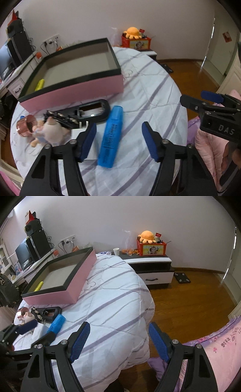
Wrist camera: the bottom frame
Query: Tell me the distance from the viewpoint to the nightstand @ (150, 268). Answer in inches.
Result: 37 in.
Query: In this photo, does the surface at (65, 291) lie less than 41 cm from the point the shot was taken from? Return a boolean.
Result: True
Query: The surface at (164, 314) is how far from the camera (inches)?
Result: 36 in.
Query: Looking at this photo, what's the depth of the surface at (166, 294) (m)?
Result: 1.08 m.
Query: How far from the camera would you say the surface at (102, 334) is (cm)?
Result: 15 cm.
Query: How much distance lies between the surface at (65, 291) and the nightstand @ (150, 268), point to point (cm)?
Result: 96 cm.
